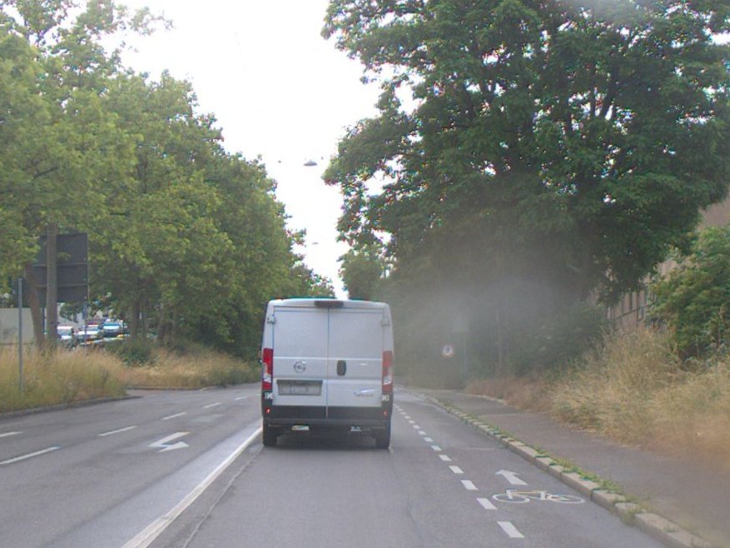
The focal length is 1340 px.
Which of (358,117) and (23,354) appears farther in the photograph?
(358,117)

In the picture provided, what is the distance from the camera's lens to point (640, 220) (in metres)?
44.5

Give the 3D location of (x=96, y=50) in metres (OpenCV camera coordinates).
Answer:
(-6.96, -5.52, 35.29)

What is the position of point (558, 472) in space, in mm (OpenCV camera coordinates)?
(2427, 2357, 16670)

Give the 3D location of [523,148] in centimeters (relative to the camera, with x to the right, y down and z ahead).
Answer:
(479, -359, 4080)

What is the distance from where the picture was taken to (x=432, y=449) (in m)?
20.1

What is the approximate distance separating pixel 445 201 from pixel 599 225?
704cm

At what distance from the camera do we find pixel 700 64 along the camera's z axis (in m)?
35.7

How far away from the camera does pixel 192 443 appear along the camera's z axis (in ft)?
70.5

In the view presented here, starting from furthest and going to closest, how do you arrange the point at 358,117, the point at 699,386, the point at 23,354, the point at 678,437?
the point at 358,117 > the point at 23,354 > the point at 699,386 > the point at 678,437

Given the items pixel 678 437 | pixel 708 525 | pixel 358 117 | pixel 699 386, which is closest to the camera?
pixel 708 525

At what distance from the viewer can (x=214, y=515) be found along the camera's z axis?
12.1 meters

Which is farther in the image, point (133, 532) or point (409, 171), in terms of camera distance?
point (409, 171)

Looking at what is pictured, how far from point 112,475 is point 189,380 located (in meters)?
40.9

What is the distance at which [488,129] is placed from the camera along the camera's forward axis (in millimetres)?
37397

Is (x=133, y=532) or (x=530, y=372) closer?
(x=133, y=532)

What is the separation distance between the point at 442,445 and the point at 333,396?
2462 mm

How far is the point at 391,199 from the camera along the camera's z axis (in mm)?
41062

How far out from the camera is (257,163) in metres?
64.6

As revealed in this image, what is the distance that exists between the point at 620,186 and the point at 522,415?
1037 cm

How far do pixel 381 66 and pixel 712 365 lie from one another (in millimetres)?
23629

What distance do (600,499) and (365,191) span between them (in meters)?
30.8

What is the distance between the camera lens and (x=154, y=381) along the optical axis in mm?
55068
